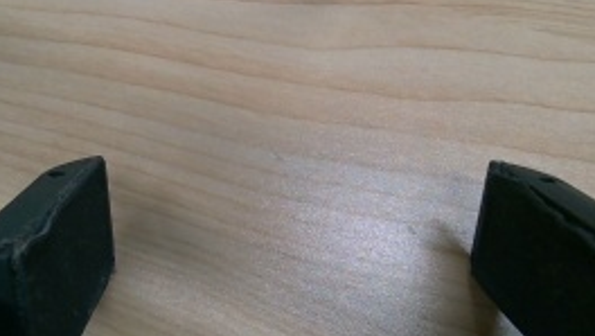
- Given 6.6 cm, is the point at (454, 68) nearer the camera than that?
(a) No
(b) Yes
- (a)
- Straight-line distance, the point at (454, 68) to the point at (276, 312)?
(a) 14 cm
(b) 4 cm
(c) 3 cm
(d) 8 cm
- (d)
- Camera-to-point at (217, 75) range?
(a) 6 cm
(b) 2 cm
(c) 3 cm
(d) 12 cm
- (d)
- Check if the point at (436, 46) is closer to camera than the point at (303, 224).
(a) No
(b) Yes
- (a)
- Give me the depth of the point at (544, 213).
(a) 8 cm
(b) 16 cm
- (a)
- I want to know how far the point at (120, 109) is from the camera.
(a) 6 cm
(b) 12 cm
(c) 3 cm
- (b)
- Please compute the straight-line distance between the point at (436, 46) and the point at (217, 75).
(a) 6 cm
(b) 4 cm
(c) 16 cm
(d) 10 cm
- (a)
- How much is the distance from the point at (120, 109) to the point at (544, 213)?
(a) 6 cm
(b) 9 cm
- (b)
